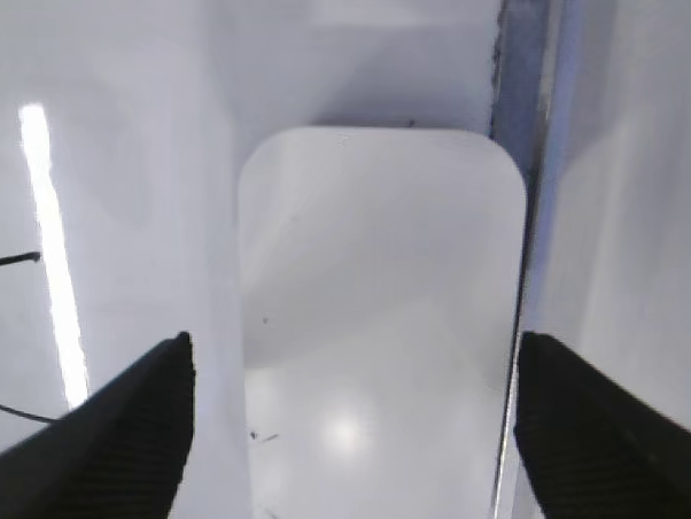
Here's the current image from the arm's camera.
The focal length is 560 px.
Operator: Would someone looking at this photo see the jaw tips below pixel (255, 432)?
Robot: Nope.
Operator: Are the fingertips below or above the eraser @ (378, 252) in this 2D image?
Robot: Below.
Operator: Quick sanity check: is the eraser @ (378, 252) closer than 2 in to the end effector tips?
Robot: Yep.
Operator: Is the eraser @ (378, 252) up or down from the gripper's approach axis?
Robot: Up.
